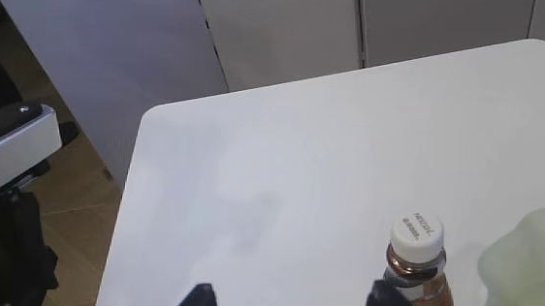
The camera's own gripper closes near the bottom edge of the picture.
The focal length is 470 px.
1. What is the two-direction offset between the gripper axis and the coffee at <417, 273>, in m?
You'd move 0.085 m to the right and 0.098 m down.
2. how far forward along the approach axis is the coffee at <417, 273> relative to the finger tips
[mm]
That'd be 155 mm.
